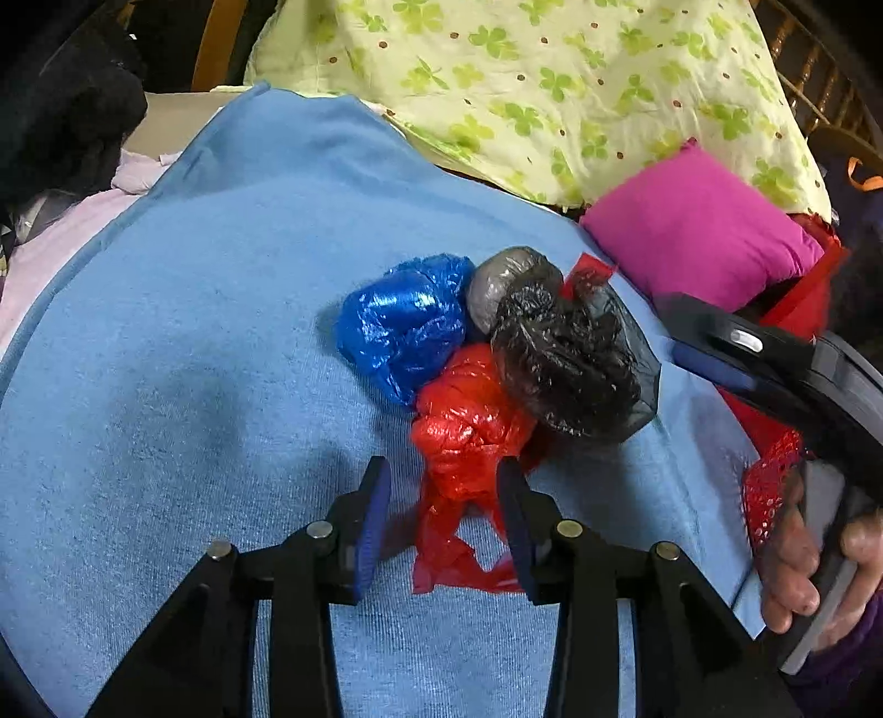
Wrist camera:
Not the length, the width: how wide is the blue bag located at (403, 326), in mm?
53 millimeters.
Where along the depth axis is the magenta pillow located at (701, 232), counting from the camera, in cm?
35.3 centimeters.
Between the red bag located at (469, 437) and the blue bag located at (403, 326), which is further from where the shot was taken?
The blue bag.
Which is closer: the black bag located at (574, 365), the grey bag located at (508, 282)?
The black bag.
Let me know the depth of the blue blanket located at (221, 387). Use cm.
14.0 centimeters.
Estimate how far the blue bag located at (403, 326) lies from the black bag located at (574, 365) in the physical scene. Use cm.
7.9 centimeters.
